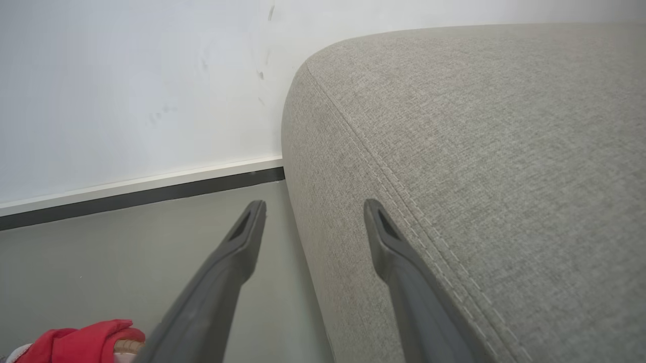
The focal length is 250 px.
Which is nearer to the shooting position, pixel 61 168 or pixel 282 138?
pixel 282 138

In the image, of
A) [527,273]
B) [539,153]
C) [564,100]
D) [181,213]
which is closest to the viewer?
[527,273]

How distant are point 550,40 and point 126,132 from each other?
2.030 ft

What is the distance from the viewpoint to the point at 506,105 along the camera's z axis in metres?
0.14

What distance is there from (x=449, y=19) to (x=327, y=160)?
0.45 metres

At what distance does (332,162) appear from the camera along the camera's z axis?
0.19 meters

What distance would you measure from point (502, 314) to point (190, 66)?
0.49 metres

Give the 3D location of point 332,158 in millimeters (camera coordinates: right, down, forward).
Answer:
(7, -32, 189)

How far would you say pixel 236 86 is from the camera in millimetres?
433

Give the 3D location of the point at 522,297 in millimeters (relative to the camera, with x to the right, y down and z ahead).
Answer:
(73, 36, 86)

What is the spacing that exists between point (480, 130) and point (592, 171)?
53 mm

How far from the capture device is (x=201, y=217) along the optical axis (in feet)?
1.70

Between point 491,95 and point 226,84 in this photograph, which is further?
point 226,84

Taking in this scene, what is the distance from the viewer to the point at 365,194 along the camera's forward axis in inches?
5.97

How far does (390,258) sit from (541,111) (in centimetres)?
13.8

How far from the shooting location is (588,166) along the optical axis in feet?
0.35

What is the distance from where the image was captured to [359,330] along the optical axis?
5.68 inches

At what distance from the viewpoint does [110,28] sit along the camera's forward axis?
334 millimetres

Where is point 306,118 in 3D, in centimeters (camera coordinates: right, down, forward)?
(-1.7, -8.1, 24.3)

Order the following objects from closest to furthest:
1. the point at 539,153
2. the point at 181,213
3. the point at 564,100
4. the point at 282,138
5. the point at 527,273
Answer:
1. the point at 527,273
2. the point at 539,153
3. the point at 564,100
4. the point at 282,138
5. the point at 181,213

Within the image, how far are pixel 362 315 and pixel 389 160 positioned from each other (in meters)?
0.09

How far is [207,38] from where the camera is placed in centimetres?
37.5

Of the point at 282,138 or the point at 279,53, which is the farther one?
the point at 279,53
